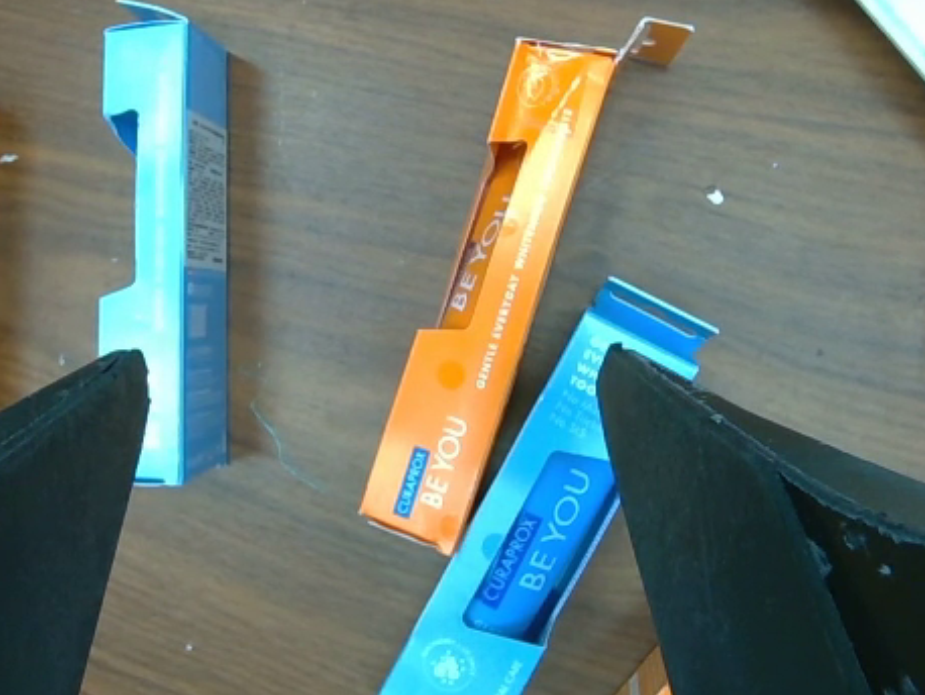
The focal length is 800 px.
the light blue carton at pixel (166,71) L/R of the fingertips: left
remaining stroke from the gripper tips to the orange carton at pixel (463,364) (mm): 51
the orange carton at pixel (463,364) horizontal side vs hand: right
